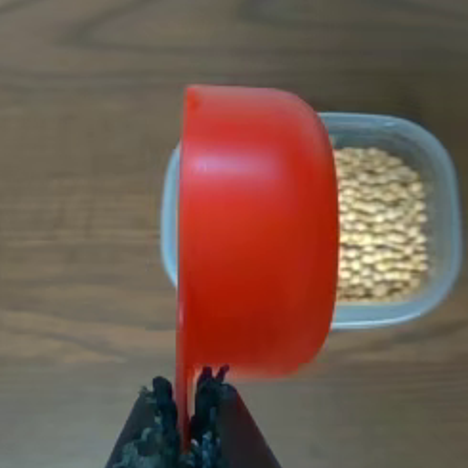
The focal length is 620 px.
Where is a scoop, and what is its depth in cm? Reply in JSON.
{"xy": [258, 178], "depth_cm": 10.2}
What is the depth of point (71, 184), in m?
0.45
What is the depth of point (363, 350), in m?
0.39
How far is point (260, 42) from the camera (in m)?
0.46
